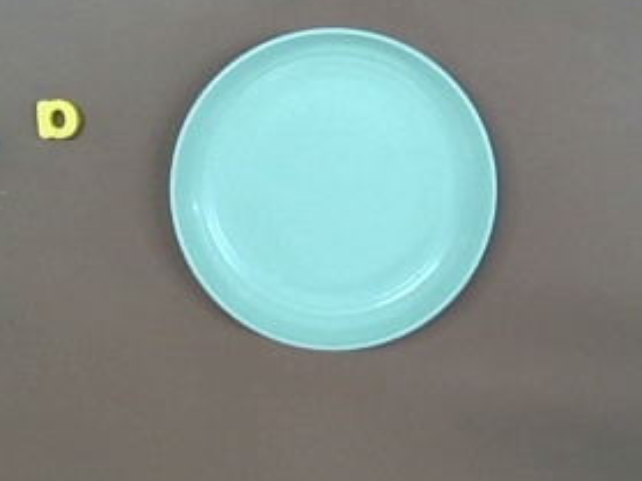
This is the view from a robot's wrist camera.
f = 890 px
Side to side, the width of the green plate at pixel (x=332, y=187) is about 20.0 cm.
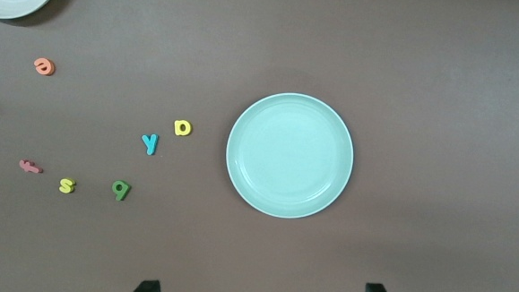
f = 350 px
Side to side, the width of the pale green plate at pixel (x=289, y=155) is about 20.0 cm.
